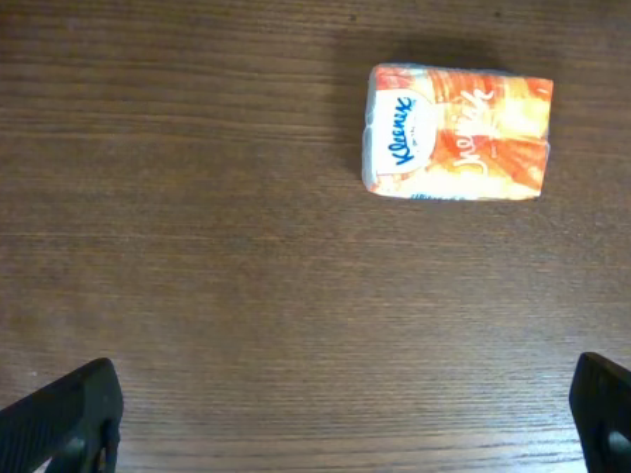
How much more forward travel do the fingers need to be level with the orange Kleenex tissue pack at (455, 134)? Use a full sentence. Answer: Along where the gripper points, the separation between its tips and the orange Kleenex tissue pack at (455, 134) is 11.5 cm.
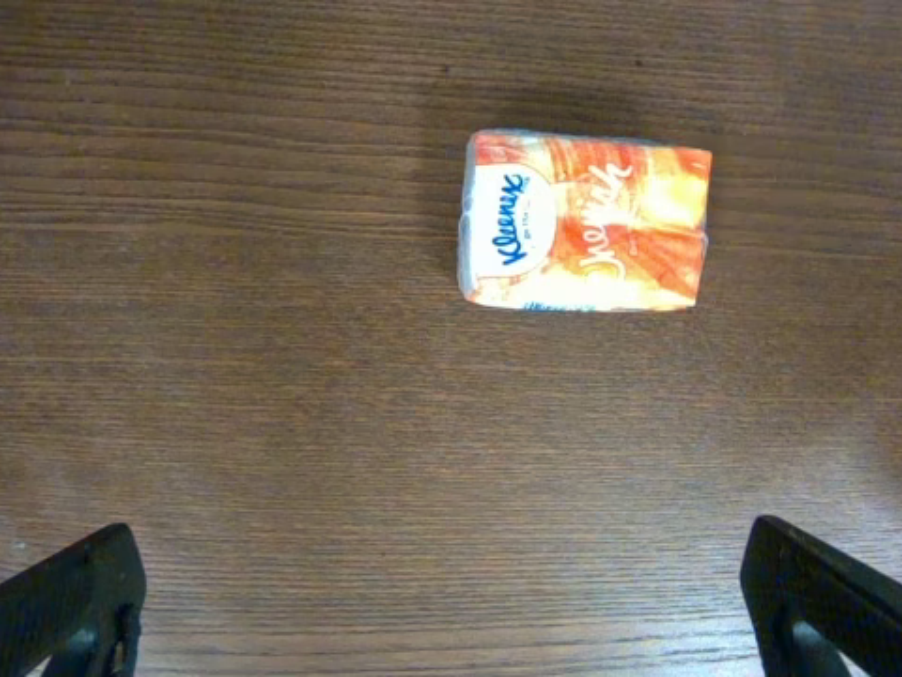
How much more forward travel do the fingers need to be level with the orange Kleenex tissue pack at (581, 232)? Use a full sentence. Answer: Along where the gripper points, the separation between its tips and the orange Kleenex tissue pack at (581, 232) is 11.3 cm.
